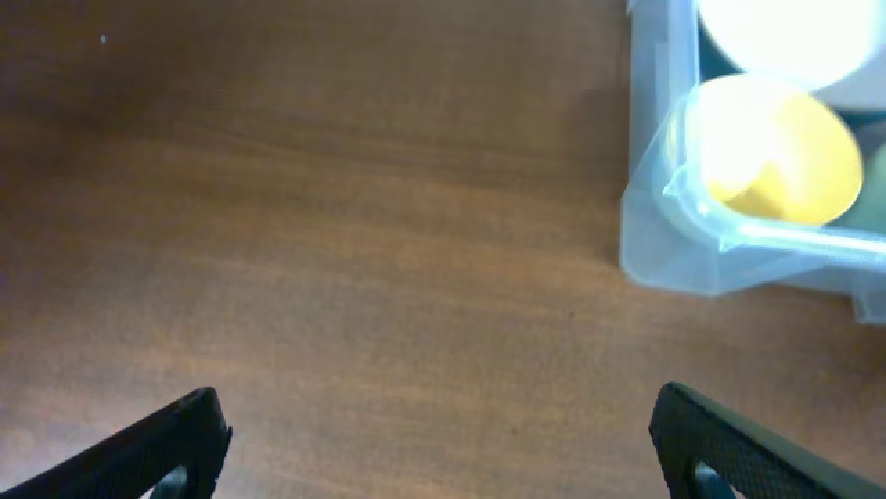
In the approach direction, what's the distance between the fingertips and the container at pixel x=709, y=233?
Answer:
14.0 centimeters ahead.
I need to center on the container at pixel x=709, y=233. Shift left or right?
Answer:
Looks like right.
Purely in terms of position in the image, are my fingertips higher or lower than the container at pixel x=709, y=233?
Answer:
In the image, the fingertips appear lower than the container at pixel x=709, y=233.
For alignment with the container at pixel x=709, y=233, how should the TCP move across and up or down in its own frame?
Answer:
It's 13.7 centimeters to the right and 2.1 centimeters down in the gripper's frame.
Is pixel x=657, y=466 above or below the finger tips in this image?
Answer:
Pixel x=657, y=466 appears below the finger tips in the image.
